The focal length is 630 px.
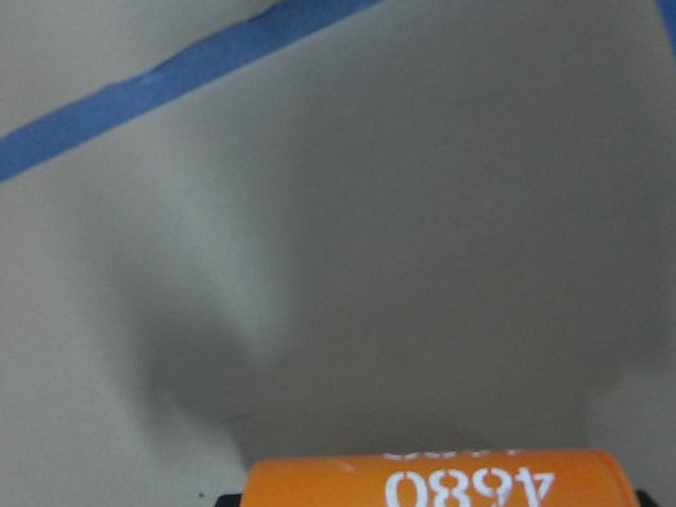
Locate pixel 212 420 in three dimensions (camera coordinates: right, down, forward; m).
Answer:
(-0.034, 0.045, 0.171)

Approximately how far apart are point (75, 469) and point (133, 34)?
116 mm

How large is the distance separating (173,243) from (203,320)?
0.070ft

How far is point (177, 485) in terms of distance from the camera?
0.174m

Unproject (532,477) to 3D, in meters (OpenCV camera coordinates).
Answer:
(0.037, 0.043, 0.117)

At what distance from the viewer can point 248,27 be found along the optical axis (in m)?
0.160

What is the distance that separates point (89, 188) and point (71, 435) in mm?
67

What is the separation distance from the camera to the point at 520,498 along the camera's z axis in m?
0.113

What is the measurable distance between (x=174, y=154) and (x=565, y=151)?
0.099m

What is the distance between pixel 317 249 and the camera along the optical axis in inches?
6.48

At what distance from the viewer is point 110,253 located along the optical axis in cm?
16.8

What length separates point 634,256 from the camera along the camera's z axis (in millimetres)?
160

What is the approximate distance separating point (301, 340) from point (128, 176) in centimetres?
6.1

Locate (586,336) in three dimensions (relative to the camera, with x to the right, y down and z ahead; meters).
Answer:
(0.066, 0.022, 0.163)

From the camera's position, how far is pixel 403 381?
6.57 inches

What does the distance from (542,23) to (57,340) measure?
0.149 meters

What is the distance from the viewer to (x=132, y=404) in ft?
0.564

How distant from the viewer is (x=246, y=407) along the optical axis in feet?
0.559
